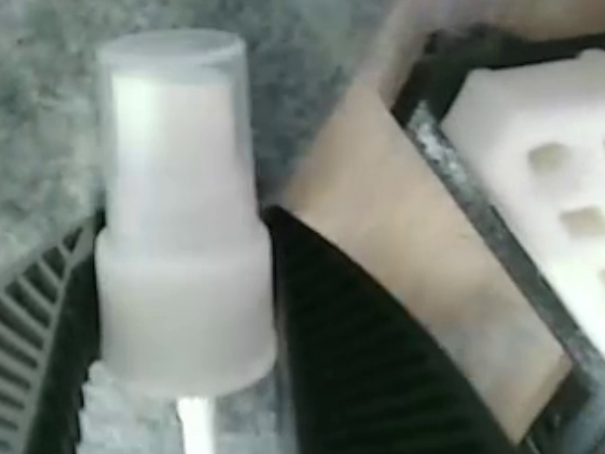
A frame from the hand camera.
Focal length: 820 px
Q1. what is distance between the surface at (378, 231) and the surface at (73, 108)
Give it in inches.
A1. 2.0 inches

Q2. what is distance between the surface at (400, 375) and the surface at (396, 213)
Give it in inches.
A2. 1.4 inches

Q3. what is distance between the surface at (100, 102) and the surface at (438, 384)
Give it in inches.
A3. 2.2 inches

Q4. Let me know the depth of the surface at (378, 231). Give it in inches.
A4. 5.2 inches

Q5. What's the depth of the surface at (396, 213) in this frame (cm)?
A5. 13.0 centimetres

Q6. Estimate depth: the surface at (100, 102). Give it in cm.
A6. 10.8 centimetres

